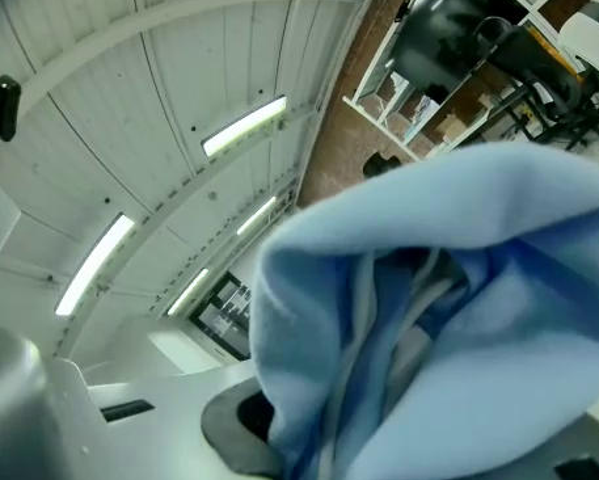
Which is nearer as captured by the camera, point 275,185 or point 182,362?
point 182,362

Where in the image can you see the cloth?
[477,316]

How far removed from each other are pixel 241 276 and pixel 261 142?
129.31 inches

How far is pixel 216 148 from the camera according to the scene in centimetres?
209.0

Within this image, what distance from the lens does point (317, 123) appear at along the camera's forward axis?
3.58 m

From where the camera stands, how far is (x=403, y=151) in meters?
2.81

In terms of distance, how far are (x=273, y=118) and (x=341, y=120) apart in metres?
1.23

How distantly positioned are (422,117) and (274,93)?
2.04m

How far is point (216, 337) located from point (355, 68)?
608.7 cm

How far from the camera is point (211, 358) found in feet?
13.81

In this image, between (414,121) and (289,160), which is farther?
(289,160)

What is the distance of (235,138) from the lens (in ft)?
7.20

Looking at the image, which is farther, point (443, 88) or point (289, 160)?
point (289, 160)

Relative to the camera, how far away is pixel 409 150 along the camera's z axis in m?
2.12

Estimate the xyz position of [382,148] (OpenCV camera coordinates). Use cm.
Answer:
(135.7, -160.6, 306.7)

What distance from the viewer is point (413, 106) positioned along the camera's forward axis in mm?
2166

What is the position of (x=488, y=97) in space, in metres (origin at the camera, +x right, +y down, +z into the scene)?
(1.762, -1.507, 1.180)

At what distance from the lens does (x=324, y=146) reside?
4.04 m
